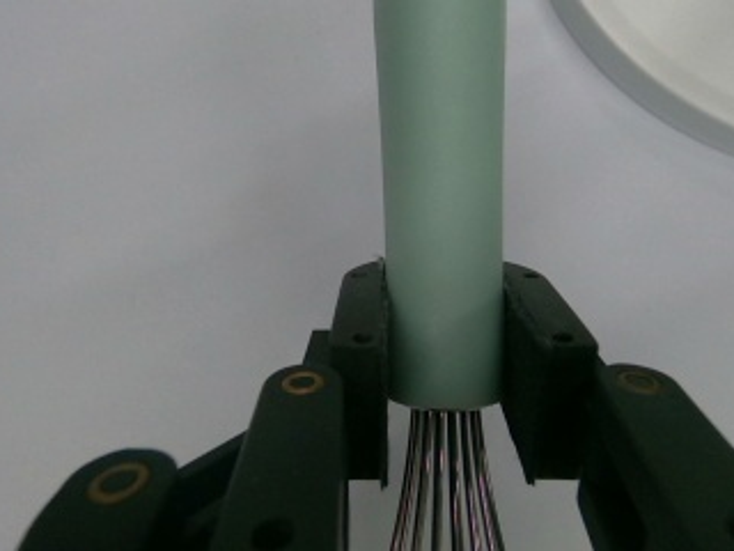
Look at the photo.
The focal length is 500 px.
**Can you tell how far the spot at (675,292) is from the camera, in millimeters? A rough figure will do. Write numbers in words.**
One hundred fifty-two millimetres.

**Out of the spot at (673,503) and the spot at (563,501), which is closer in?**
The spot at (673,503).

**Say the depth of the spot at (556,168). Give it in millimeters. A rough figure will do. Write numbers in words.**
One hundred sixty-two millimetres.

